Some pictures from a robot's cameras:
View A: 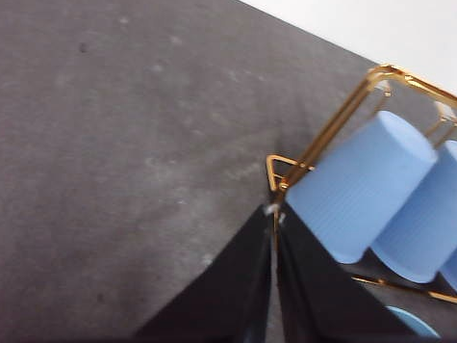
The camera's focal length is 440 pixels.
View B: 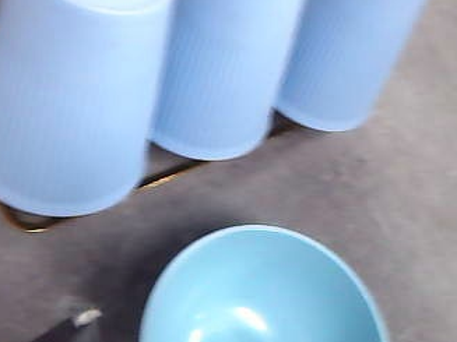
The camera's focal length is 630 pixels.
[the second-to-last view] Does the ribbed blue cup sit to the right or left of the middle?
Right
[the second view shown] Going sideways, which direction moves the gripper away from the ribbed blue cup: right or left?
Right
